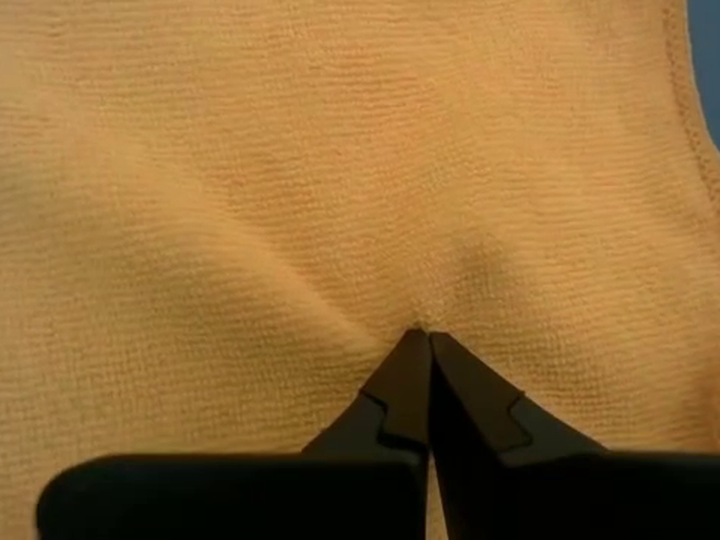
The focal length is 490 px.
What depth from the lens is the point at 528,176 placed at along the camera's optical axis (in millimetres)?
118

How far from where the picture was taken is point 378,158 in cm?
11.8

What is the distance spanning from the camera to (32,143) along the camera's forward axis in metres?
0.110

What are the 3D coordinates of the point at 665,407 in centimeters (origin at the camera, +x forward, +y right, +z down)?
(11.5, 7.4, 3.3)

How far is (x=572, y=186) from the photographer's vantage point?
4.72 inches

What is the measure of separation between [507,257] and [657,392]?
50 mm

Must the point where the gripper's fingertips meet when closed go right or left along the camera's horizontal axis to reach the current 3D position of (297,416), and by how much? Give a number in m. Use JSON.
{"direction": "left", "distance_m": 0.028}

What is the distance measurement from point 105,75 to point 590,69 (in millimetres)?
122

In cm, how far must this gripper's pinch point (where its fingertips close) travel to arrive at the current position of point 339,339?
1.9

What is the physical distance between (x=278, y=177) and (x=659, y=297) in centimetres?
9.7

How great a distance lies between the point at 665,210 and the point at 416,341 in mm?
78

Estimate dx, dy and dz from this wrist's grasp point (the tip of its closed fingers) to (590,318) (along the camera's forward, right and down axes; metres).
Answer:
(0.004, 0.040, -0.007)

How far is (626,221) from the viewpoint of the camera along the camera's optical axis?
0.120 metres

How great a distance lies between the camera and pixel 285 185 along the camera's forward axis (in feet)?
0.375

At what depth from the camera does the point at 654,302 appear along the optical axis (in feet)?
0.382

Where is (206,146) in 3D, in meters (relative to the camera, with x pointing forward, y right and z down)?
(0.115, -0.036, -0.029)

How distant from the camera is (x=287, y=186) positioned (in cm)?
11.4

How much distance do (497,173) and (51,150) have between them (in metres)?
0.102

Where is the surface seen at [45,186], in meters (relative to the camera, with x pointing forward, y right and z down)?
(0.108, -0.069, -0.018)

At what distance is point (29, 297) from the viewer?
0.108 m
